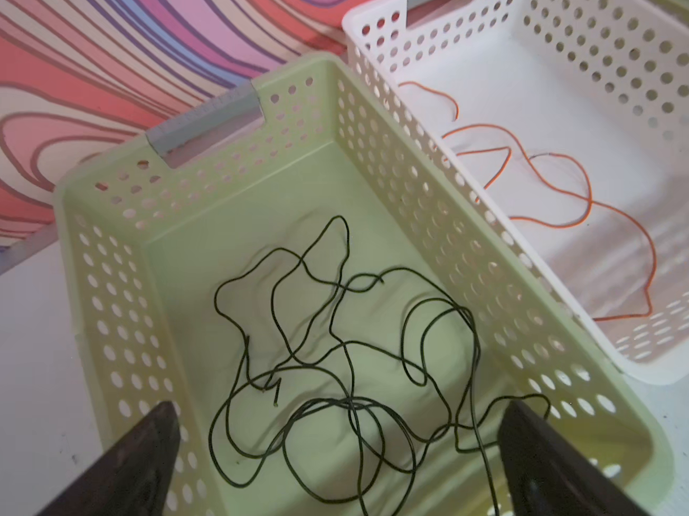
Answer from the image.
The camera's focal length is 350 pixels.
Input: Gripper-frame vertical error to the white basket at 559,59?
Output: 6.5 cm up
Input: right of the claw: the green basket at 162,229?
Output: No
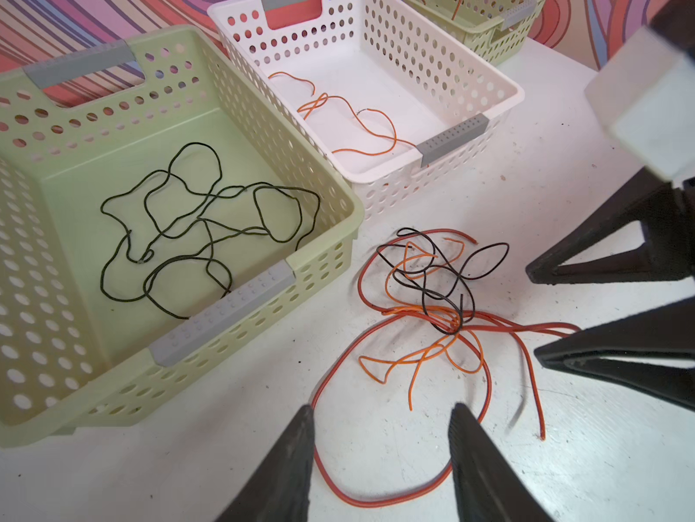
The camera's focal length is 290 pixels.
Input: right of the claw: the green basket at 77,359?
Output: No
